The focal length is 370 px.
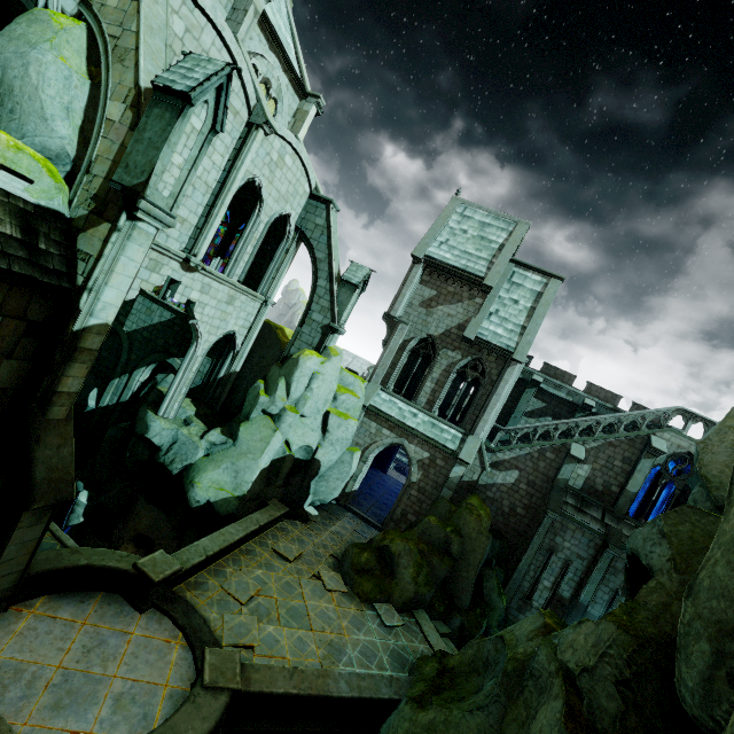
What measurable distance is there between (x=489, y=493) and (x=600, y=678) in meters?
16.1

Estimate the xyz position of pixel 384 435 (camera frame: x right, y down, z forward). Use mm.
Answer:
(1085, 4163, 22391)

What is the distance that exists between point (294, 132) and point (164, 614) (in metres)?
22.8

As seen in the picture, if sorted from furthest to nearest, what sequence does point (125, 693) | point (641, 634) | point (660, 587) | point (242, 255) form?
point (242, 255) > point (125, 693) > point (660, 587) > point (641, 634)

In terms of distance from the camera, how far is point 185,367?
57.7 feet

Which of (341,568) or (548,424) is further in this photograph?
(548,424)

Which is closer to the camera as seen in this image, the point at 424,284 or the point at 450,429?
the point at 450,429

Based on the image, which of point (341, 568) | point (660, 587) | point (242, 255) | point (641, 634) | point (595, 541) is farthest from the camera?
point (595, 541)

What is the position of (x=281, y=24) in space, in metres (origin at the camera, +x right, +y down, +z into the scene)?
(-4.61, -18.47, 19.80)

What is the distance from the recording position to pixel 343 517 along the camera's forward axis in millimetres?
21156

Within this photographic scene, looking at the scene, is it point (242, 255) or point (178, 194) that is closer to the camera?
point (178, 194)

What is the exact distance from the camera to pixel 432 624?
15.3m

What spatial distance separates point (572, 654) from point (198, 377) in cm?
1995

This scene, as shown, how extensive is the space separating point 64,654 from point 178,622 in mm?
2516

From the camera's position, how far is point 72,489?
8.27m

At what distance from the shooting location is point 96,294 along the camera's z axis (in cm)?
784

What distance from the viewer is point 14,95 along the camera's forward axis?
7.90 metres

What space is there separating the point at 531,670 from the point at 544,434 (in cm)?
1811

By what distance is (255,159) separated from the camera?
51.7 ft

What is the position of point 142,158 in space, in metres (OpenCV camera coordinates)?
(-4.63, -4.30, 7.58)

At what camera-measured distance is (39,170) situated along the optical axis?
7656mm

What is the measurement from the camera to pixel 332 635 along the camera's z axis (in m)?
12.2

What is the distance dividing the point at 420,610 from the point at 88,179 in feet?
61.0
